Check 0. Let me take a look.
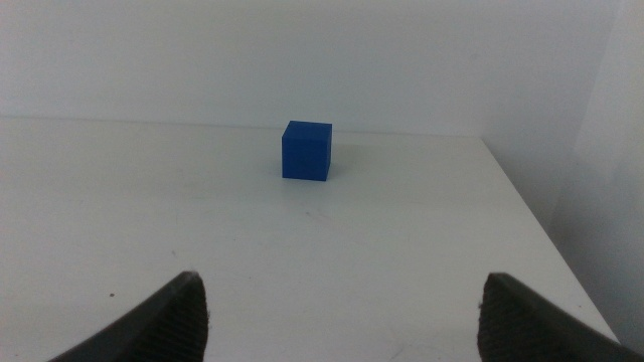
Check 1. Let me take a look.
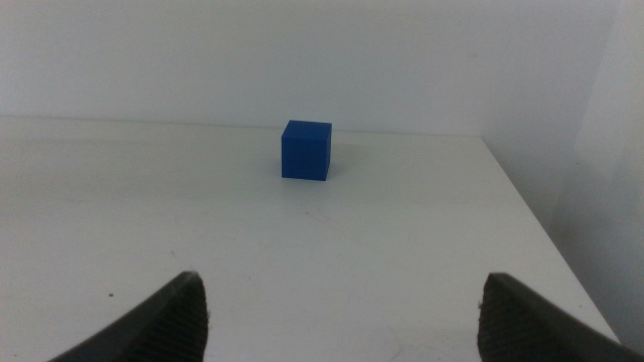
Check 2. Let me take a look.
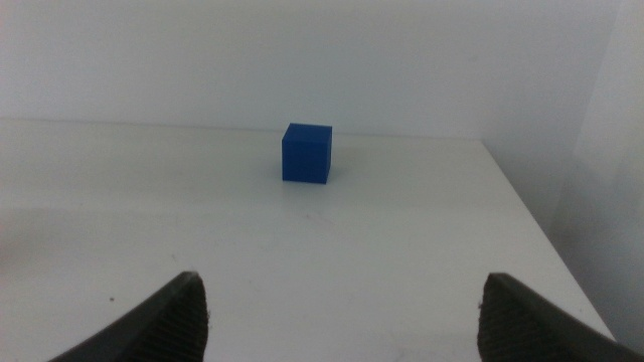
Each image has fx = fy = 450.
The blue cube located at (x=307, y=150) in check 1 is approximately 0.053 m in width.
